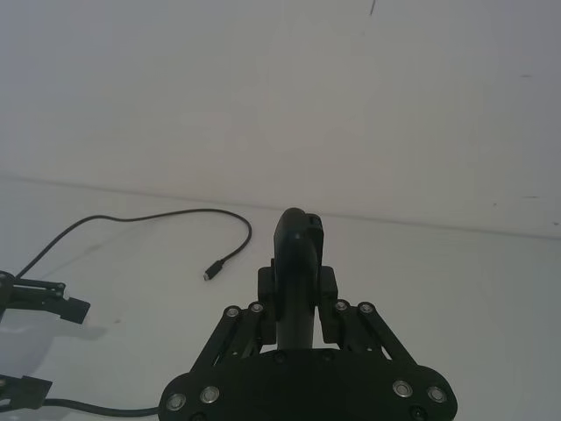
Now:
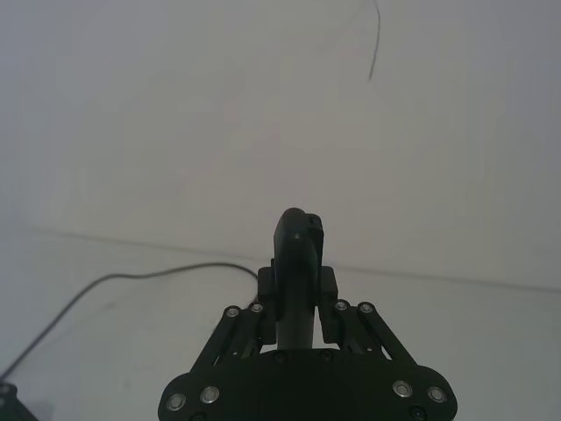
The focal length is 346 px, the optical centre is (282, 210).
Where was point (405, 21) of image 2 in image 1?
out of view
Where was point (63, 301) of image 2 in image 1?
[41, 242]
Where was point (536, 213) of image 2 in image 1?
[532, 162]
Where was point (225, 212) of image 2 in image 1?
[215, 156]
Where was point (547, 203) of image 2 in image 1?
[544, 152]
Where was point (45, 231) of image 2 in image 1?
[16, 176]
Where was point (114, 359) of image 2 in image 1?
[100, 297]
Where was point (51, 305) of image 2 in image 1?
[28, 246]
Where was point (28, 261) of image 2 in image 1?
out of view
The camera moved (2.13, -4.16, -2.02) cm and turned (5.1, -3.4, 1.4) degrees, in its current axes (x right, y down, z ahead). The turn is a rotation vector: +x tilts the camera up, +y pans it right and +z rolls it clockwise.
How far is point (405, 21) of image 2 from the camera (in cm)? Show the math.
Same point in image 1: out of view, so can't triangulate
Estimated depth ≈ 44.5 cm
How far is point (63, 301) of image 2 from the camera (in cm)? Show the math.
Same point in image 1: (41, 242)
Lens distortion: small
Corrected for the turn = (41, 242) rotated by (-5.1, 3.4, -1.4) degrees = (69, 277)
Parallax in y = 277 - 301 = -24 px
Pixels from centre = 277 - 210 = 67 px
Depth = (focal length · move down - pixels from centre · move ahead) / parallax = (346 · (-4.16) - 67 · (-2.02)) / (-24) = (-1439.36 - (-135.34)) / (-24) = -1304.02 / (-24) = 54.3 cm
